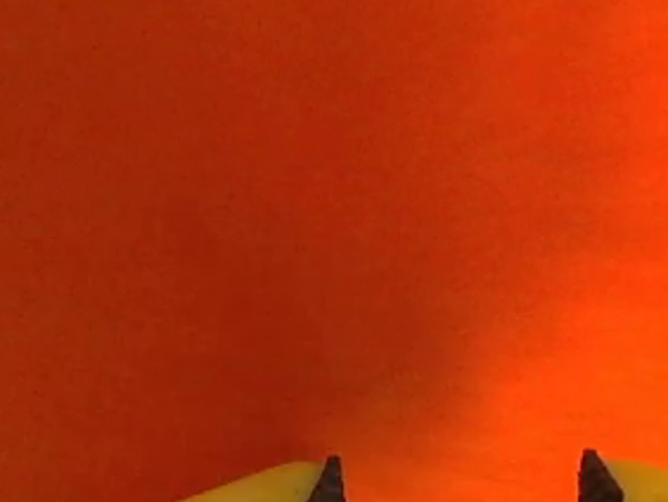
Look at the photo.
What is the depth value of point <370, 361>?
about 4.8 inches
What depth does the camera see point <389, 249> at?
about 4.7 inches
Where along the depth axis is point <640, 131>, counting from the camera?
about 4.7 inches
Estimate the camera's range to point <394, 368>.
about 4.8 inches
